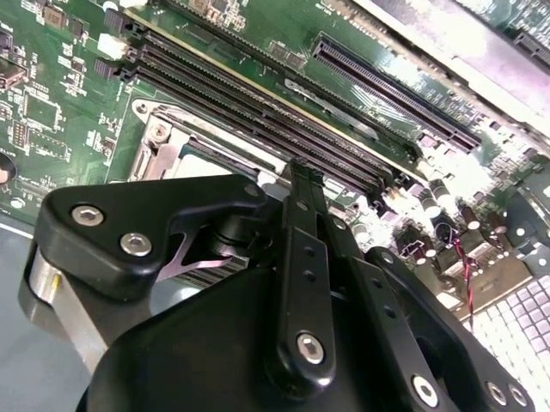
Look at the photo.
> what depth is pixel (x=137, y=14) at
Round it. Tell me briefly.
I'd say 11 cm.
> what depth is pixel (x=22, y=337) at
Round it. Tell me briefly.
I'd say 27 cm.
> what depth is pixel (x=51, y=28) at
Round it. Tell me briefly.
I'd say 15 cm.
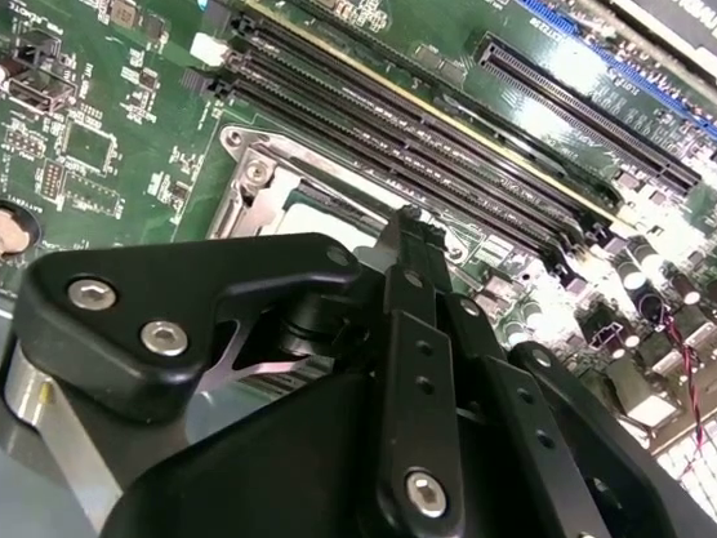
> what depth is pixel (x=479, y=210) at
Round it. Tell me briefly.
I'd say 19 cm.
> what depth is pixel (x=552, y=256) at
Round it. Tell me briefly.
I'd say 19 cm.
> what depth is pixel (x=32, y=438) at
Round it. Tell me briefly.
I'd say 8 cm.
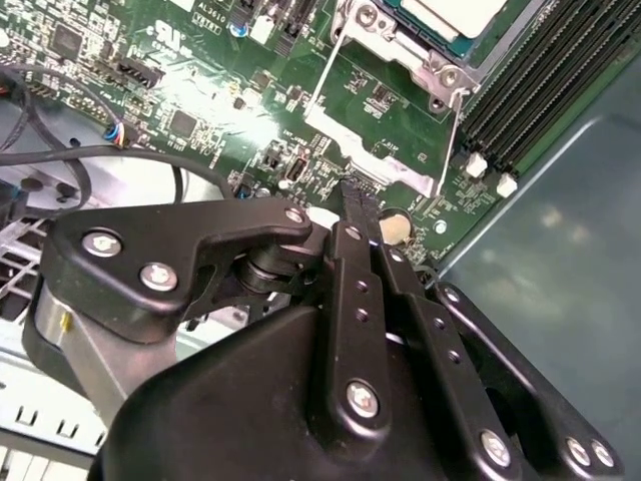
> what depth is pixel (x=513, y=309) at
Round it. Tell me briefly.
I'd say 18 cm.
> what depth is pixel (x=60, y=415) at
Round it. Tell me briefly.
I'd say 19 cm.
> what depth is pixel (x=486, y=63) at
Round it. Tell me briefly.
I'd say 18 cm.
